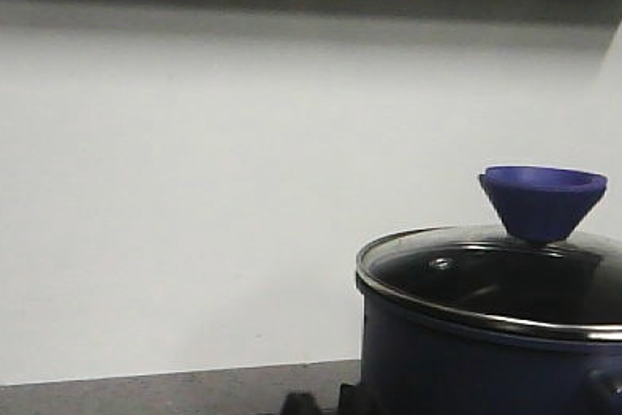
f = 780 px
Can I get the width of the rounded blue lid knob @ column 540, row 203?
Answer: 4.3 centimeters
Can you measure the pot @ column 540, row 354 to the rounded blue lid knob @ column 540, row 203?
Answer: 7.3 centimeters
